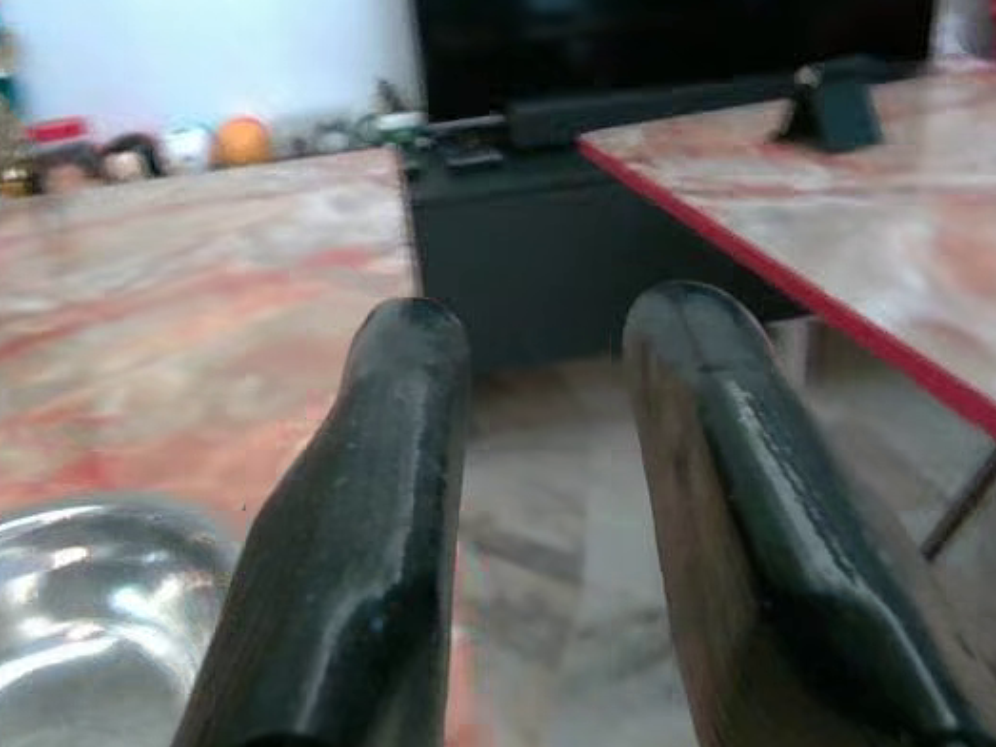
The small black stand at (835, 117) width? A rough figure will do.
75mm
